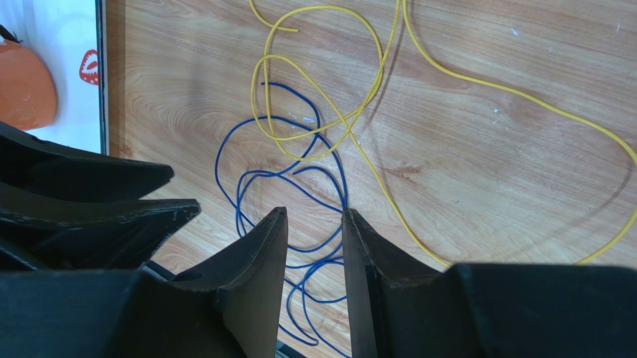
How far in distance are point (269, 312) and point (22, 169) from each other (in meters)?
0.17

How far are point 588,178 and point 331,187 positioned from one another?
0.15 metres

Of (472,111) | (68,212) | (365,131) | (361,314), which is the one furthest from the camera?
(365,131)

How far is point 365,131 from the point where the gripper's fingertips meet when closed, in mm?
85

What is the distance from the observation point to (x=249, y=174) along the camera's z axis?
0.816 ft

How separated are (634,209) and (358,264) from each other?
0.583 feet

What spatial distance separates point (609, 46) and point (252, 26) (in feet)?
0.66

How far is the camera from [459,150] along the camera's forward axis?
192mm

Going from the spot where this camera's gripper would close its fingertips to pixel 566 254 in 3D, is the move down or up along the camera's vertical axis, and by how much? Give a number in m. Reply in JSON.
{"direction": "down", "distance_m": 0.028}

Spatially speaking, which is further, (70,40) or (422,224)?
(70,40)

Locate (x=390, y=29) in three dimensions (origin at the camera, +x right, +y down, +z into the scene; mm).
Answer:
(45, -87, 187)

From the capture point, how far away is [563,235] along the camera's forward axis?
0.600ft

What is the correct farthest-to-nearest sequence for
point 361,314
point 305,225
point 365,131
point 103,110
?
1. point 103,110
2. point 305,225
3. point 365,131
4. point 361,314

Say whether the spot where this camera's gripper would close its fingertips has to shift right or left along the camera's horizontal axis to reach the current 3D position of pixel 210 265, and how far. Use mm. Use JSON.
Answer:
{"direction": "left", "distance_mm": 26}

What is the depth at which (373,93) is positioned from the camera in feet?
0.65

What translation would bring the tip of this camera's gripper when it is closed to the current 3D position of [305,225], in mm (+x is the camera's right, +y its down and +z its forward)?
(-6, 21, 103)

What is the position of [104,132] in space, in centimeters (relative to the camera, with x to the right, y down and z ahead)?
(-19.2, -4.2, 29.1)

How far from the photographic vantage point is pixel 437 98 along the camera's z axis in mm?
188

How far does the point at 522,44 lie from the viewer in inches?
6.48

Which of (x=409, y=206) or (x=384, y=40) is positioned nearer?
(x=384, y=40)

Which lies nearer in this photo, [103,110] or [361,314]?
[361,314]

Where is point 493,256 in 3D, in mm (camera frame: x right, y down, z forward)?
(114, 50, 202)

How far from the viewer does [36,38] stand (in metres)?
0.31

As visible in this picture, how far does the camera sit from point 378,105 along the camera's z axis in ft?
0.67

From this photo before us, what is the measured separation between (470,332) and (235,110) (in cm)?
23.9

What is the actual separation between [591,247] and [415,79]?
138mm

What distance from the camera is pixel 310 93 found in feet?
0.72
